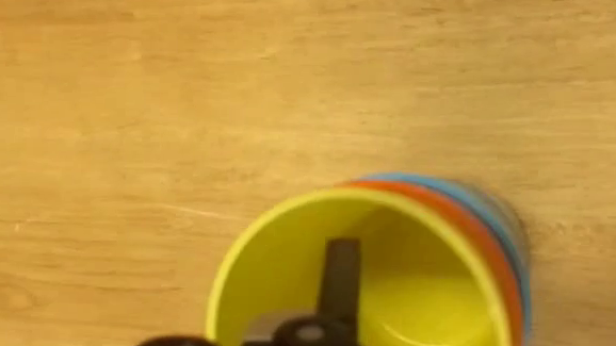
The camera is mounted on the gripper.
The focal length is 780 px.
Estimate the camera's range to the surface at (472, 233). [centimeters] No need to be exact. 21 centimeters
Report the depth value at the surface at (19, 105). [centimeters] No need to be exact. 37 centimeters
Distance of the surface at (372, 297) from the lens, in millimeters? 275 millimeters
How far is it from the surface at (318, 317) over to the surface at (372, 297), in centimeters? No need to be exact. 15 centimeters
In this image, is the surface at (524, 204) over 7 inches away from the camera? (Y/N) Y
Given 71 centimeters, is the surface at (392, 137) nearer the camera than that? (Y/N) Y
